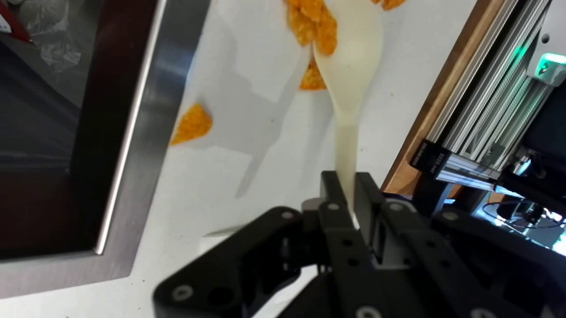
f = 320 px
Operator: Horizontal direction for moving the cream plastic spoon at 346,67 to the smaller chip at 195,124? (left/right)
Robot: left
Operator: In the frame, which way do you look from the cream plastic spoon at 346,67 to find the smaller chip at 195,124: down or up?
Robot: down
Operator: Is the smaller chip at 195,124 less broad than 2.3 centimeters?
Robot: Yes
